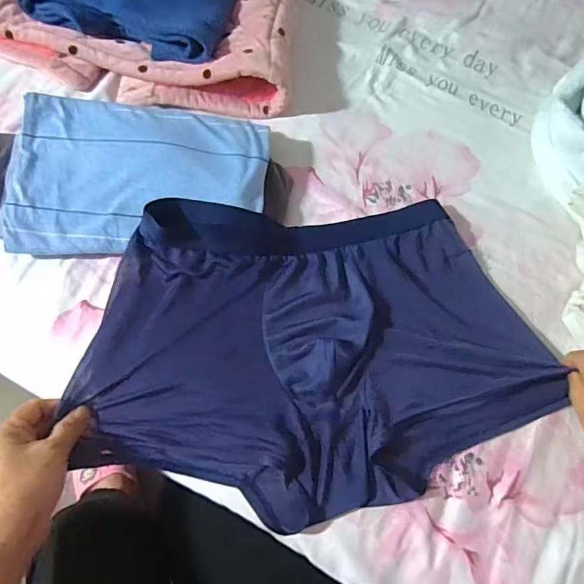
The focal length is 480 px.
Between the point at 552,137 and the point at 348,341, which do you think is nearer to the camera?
the point at 348,341

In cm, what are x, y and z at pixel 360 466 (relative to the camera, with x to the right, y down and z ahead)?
(5.8, 14.5, 39.7)

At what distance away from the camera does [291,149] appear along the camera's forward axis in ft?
1.818

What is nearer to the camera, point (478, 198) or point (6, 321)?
point (6, 321)

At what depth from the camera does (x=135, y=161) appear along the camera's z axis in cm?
48.5

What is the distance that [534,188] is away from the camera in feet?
1.821

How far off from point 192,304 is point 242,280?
0.053 m

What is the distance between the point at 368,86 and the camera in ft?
2.002

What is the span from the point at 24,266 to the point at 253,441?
0.284 metres

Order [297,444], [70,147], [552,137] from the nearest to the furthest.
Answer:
[297,444] → [70,147] → [552,137]

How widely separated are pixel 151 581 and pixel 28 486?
0.138 meters

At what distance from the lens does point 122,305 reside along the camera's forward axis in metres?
0.454

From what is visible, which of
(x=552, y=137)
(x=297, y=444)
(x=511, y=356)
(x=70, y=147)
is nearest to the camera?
(x=297, y=444)

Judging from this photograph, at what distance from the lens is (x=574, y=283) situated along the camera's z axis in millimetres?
500

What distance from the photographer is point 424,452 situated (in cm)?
40.7

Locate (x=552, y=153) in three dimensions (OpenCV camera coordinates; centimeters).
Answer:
(30.4, -16.2, 54.7)

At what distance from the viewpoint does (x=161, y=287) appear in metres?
0.461

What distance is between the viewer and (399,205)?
53.6 centimetres

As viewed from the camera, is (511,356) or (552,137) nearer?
(511,356)

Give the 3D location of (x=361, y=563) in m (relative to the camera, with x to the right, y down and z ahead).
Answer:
(0.057, 0.220, 0.387)

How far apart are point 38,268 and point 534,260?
0.511 metres

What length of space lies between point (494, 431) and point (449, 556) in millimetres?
111

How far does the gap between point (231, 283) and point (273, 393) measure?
0.115m
